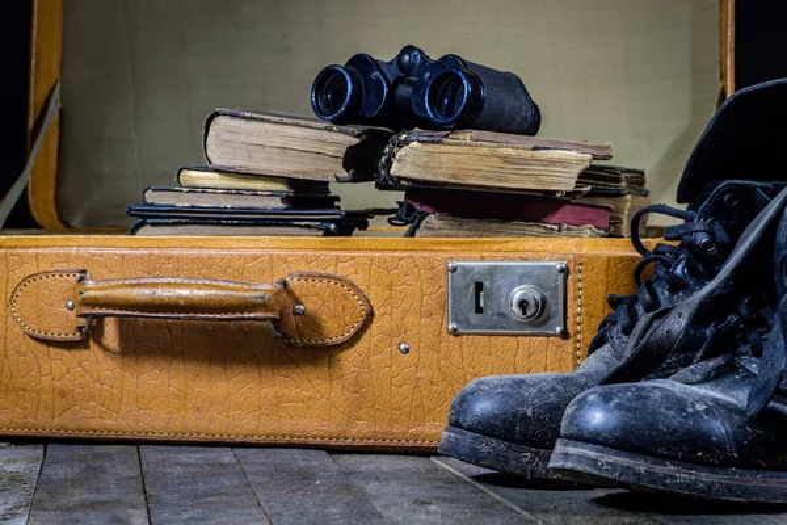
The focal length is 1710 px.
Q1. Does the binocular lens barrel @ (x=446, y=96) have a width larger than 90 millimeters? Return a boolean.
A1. False

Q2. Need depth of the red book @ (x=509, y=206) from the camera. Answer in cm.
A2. 112.5

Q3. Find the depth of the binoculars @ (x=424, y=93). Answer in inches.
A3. 45.5

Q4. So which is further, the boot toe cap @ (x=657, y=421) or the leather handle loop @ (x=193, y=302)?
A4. leather handle loop

